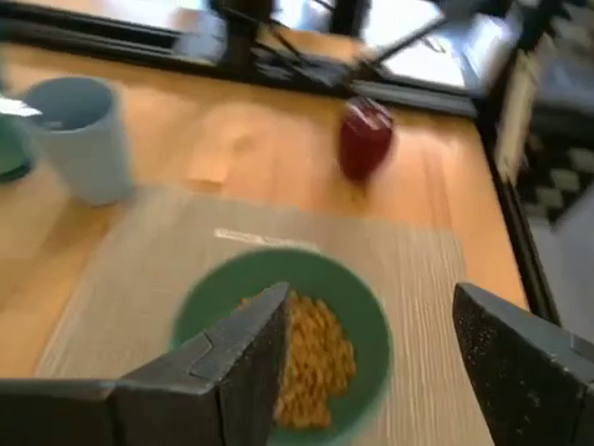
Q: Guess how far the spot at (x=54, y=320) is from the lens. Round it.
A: Estimated at 34 cm.
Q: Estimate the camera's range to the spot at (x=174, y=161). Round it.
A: 46 cm or so.
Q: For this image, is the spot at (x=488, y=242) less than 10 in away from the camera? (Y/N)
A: N
